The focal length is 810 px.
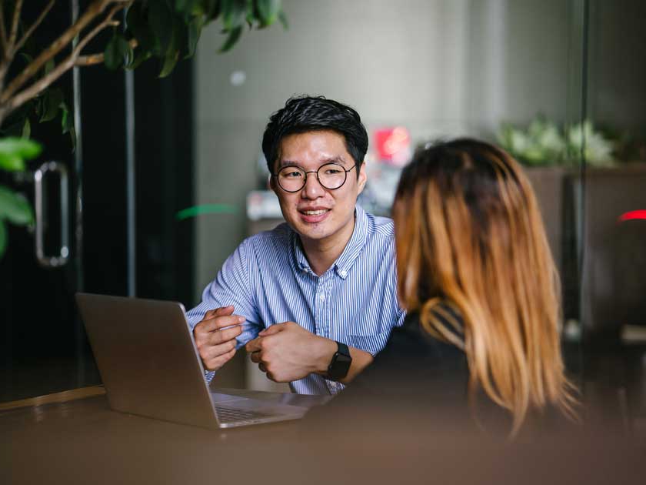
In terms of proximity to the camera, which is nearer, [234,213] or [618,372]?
[618,372]

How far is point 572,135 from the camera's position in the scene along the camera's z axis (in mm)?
3695

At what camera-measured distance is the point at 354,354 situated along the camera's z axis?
5.18 ft

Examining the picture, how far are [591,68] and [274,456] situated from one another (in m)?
3.00

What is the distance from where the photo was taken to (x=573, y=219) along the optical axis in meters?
3.59

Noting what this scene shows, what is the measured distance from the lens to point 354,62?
3.91m

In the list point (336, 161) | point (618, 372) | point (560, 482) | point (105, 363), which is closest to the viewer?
point (560, 482)

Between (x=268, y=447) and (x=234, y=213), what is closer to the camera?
(x=268, y=447)

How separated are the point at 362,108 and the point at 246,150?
0.61 metres

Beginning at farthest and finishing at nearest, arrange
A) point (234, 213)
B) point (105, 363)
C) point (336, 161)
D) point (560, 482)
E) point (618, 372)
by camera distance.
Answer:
point (234, 213)
point (618, 372)
point (336, 161)
point (105, 363)
point (560, 482)

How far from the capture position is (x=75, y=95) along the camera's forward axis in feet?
13.2

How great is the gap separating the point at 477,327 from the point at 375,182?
2840 millimetres

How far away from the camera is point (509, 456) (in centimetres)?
107

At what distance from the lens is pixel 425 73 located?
393cm

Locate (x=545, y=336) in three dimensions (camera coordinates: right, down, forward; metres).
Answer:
(0.31, 0.13, 1.13)

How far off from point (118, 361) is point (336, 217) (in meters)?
0.73

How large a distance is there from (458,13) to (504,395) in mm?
3202

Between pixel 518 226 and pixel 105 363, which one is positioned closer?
pixel 518 226

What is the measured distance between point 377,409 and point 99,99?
11.0ft

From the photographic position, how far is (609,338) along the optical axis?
138 inches

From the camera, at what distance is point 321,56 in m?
3.92

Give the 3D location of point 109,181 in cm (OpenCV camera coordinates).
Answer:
(-109, -31, 414)

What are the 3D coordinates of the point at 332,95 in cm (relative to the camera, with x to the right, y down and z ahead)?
(5, -71, 392)
